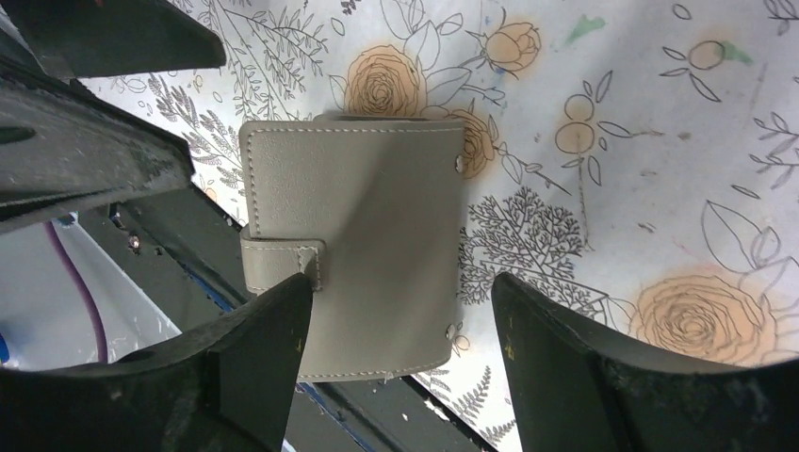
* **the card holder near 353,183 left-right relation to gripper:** Left
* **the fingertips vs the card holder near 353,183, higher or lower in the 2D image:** Lower
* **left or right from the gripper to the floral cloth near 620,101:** Right
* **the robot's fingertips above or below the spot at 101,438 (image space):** Above
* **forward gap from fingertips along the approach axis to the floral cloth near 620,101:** 4 cm
